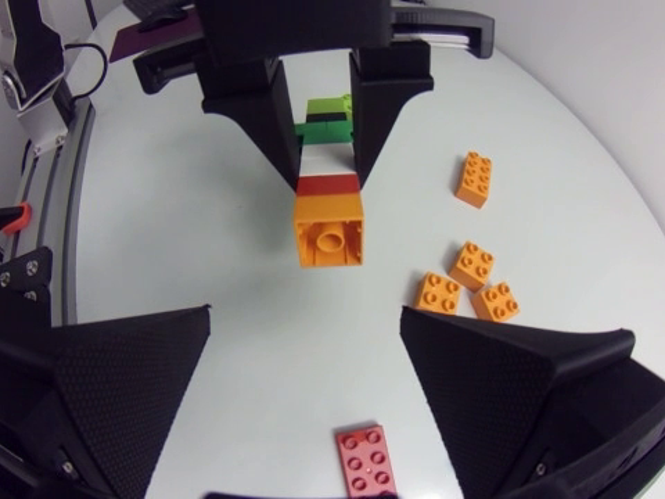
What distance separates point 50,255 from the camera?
186 millimetres

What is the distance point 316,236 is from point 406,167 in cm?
21.1

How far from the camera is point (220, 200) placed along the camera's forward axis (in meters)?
0.28

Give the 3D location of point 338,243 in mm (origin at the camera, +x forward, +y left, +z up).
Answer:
(153, -3, 3)

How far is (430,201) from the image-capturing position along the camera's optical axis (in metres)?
0.30

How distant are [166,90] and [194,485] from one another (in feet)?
1.55

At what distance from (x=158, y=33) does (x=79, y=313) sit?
61.8cm

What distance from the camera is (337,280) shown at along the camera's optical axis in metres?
0.25

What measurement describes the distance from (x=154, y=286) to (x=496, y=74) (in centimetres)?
67.4

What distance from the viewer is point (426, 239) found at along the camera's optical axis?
28.1 cm

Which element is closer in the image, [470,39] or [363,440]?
[470,39]

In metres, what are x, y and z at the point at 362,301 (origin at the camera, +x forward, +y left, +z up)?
(0.245, -0.024, -0.041)

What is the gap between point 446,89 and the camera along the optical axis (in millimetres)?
429

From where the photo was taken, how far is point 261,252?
0.842ft

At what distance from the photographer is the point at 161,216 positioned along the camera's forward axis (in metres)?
0.26

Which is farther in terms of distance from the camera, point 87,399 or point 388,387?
point 388,387

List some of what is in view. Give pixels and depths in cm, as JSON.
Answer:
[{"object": "red brick", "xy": [366, 459], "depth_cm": 17.7}, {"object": "outermost brick", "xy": [331, 230], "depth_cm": 14.5}]

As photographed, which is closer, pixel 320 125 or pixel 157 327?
pixel 157 327
